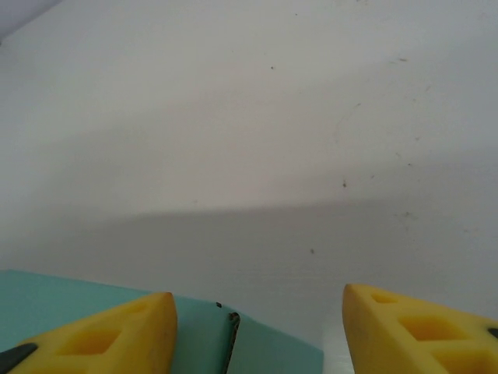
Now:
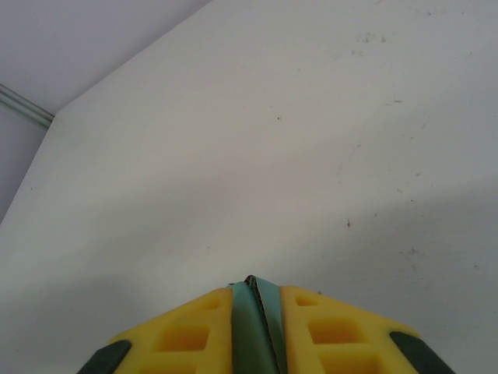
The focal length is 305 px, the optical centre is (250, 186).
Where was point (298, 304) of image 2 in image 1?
on the gripper
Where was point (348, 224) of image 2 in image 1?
[344, 185]
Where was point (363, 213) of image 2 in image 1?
[360, 175]
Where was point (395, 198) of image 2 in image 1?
[393, 161]
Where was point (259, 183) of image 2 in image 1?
[250, 137]
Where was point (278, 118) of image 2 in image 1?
[272, 68]
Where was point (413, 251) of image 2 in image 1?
[407, 214]
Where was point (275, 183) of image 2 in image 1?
[267, 138]
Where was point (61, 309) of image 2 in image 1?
[30, 260]
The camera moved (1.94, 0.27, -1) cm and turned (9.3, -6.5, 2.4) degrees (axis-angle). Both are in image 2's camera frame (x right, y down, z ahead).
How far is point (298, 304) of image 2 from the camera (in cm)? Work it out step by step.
Same point in image 1: it moves with the camera, so can't triangulate
Depth by eye ≈ 8.0 cm
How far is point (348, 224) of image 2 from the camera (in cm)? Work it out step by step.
Same point in image 1: (344, 185)
Lens distortion: small
Corrected for the turn = (344, 185) rotated by (-9.3, 6.5, -2.4) degrees = (386, 231)
Parallax in x = 386 − 348 = 38 px
Pixels from centre = 386 − 250 = 136 px
Depth = (focal length × move right − pixels from centre × move ahead) ÷ parallax = (305 × 1.94 − 136 × (-1)) ÷ 38 = (591.7 − (-136)) ÷ 38 = 727.7 ÷ 38 = 19.2 cm
